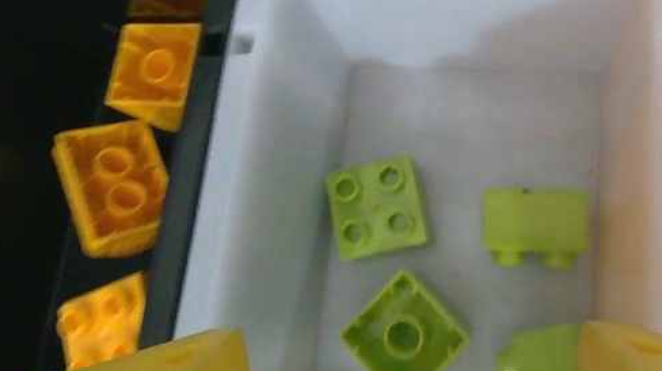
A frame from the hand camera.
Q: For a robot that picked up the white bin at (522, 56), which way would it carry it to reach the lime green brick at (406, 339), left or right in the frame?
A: Left
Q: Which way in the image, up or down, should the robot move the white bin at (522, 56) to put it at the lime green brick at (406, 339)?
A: Down
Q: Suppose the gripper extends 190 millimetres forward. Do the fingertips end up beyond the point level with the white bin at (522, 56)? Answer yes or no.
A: Yes
